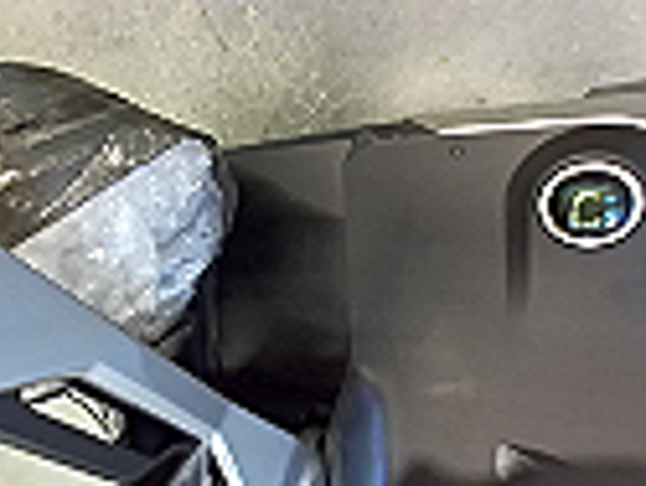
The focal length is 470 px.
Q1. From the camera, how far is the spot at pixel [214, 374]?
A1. 51.8 centimetres

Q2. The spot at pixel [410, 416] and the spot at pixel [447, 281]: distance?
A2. 11.2 centimetres

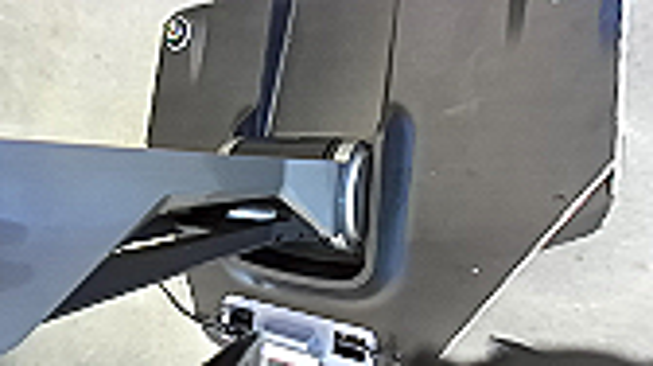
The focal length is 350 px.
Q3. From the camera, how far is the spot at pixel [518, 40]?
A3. 37.2 centimetres

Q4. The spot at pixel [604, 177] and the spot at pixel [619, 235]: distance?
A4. 32.4 centimetres

